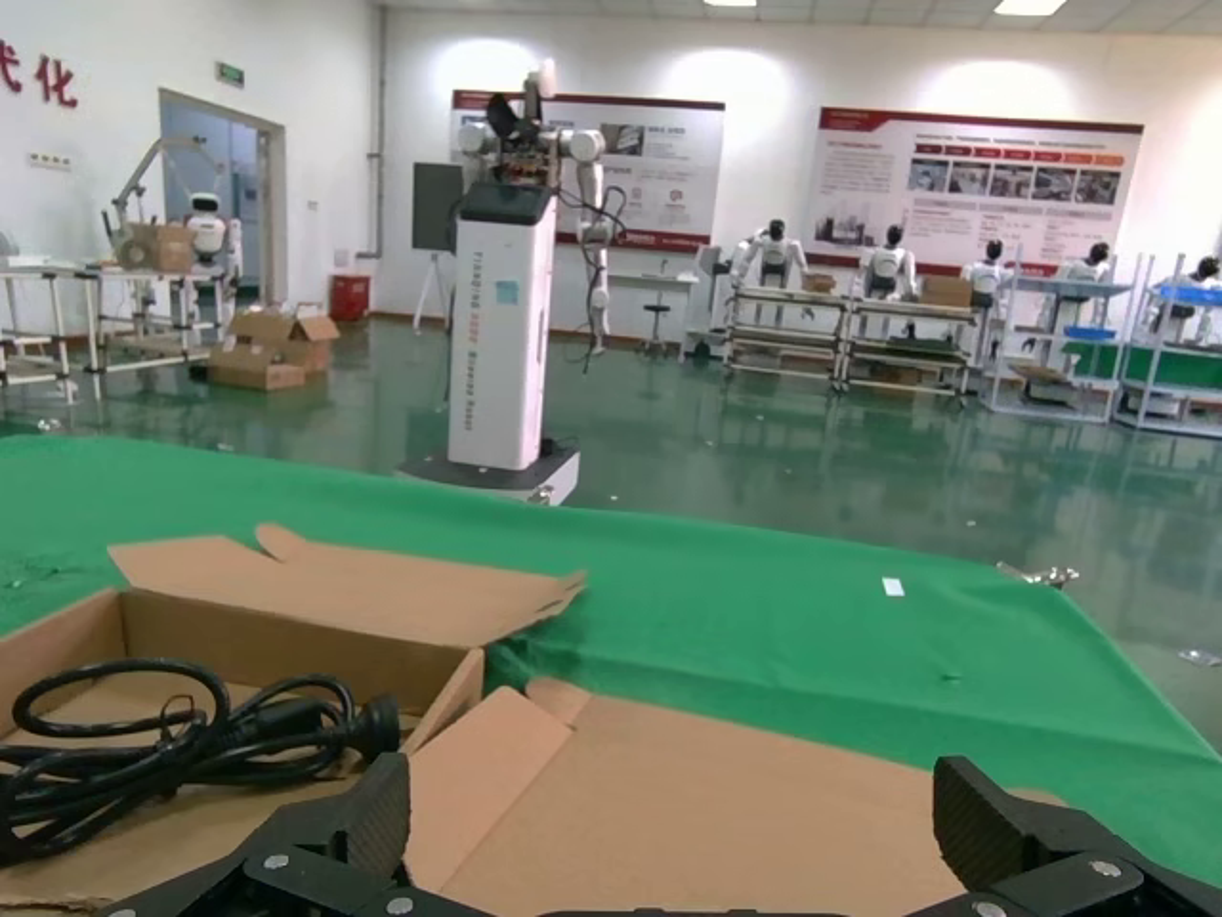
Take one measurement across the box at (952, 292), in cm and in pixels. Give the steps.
True size: about 33.9 cm
Endpoints: (923, 289), (971, 294)
Apparent size = sqrt((971 - 923)^2 + (294 - 289)^2) = 48 px
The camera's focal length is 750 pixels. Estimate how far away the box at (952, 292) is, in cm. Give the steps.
Depth = focal length * true size / apparent size = 750 * 33.9 / 48 = 529.7 cm
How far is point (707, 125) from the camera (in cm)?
609.2
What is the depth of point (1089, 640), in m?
0.612
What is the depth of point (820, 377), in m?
5.902
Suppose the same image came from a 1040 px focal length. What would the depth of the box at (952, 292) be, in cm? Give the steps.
Depth = focal length * true size / apparent size = 1040 * 33.9 / 48 = 734.5 cm
